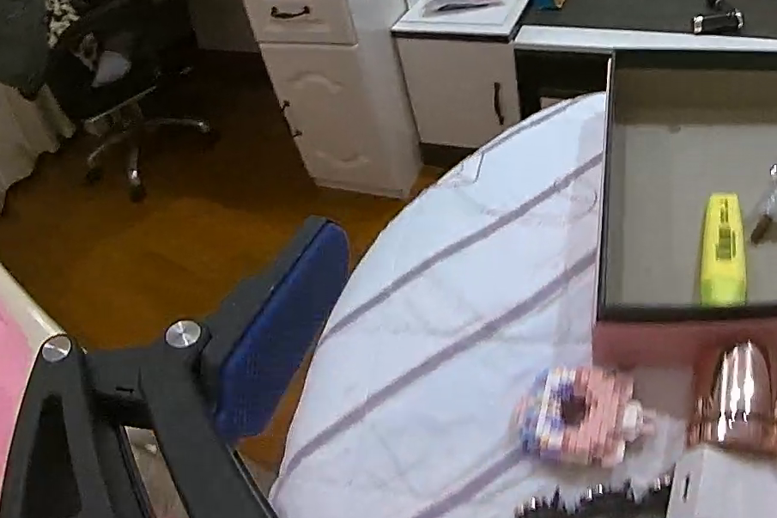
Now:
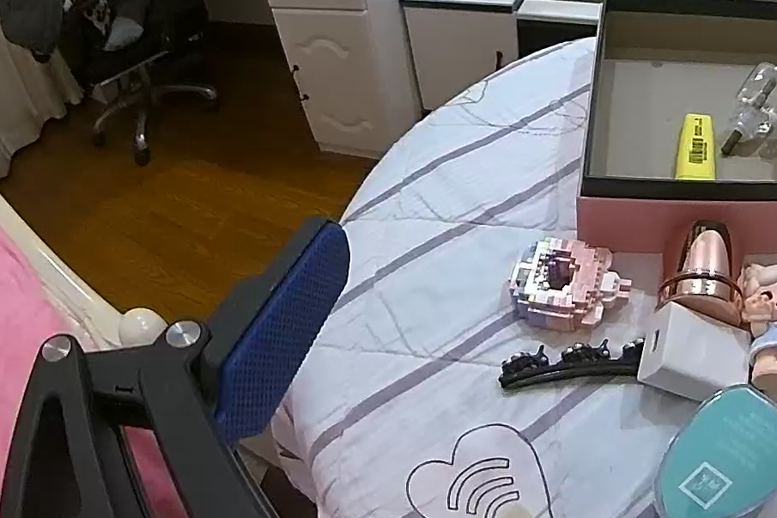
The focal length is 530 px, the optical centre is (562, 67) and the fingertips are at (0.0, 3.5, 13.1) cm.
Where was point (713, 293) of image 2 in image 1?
[750, 430]
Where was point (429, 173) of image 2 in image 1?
[422, 275]
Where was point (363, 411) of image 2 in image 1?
out of view
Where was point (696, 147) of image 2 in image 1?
[723, 239]
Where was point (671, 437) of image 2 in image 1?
out of view
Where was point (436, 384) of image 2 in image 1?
out of view
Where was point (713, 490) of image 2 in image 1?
out of view
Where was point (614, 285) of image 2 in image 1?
[637, 419]
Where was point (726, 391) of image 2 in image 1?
out of view
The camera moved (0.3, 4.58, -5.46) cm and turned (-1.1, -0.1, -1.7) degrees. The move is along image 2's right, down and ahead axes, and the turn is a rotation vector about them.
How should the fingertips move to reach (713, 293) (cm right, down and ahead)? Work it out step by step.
Same point in image 1: (750, 430)
Lens distortion: too large to triangulate
Estimated depth ≈ 23.6 cm
Right of the camera ≈ 7.4 cm
Down from the camera ≈ 11.1 cm
From the fingertips = (right, down, depth) - fingertips = (7.4, 11.1, 23.6) - (0.0, 3.5, 13.1) = (7.4, 7.6, 10.5) cm
Between the fingers? no
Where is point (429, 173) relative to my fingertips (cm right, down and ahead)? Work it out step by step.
Same point in image 1: (422, 275)
Lens distortion: too large to triangulate
Estimated depth ≈ 35.9 cm
Right of the camera ≈ -9.3 cm
Down from the camera ≈ 7.5 cm
From the fingertips = (right, down, depth) - fingertips = (-9.3, 7.5, 35.9) - (0.0, 3.5, 13.1) = (-9.3, 4.0, 22.8) cm
Between the fingers? no
